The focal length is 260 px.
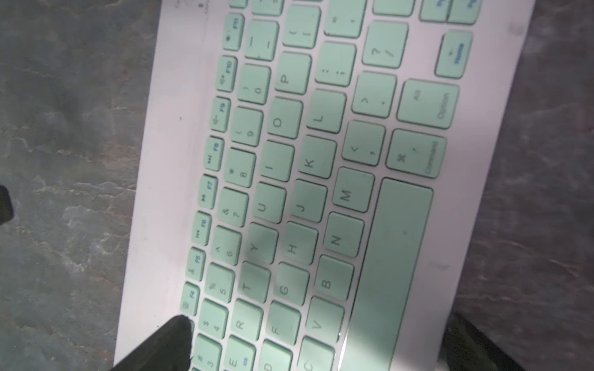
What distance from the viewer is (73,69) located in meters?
0.17

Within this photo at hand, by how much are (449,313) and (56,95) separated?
9.30 inches

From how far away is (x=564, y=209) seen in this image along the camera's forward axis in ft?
0.27

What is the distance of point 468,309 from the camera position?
0.302 feet

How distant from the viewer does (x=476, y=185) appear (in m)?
0.09

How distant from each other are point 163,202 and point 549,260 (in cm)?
16.6

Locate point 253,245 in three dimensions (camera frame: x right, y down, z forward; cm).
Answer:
(-1.9, 2.6, 12.3)

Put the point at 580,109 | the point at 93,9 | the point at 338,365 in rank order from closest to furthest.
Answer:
the point at 580,109, the point at 338,365, the point at 93,9

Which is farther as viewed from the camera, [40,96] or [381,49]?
[40,96]

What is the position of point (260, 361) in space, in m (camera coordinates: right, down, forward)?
(-0.016, 0.075, 0.122)

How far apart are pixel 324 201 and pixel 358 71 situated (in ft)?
0.17

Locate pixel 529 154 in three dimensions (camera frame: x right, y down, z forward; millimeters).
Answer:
(80, -10, 84)

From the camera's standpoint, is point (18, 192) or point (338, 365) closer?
point (338, 365)

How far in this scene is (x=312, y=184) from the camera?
0.366ft

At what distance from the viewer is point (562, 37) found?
0.08 metres

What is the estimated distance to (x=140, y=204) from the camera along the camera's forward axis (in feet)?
0.49

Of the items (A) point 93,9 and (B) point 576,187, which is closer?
(B) point 576,187

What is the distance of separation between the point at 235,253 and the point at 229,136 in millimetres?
51

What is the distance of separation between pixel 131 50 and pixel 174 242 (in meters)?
0.10

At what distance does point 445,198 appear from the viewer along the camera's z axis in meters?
0.09

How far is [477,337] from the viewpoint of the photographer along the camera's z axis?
7.5cm

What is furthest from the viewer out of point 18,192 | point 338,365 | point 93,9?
point 18,192
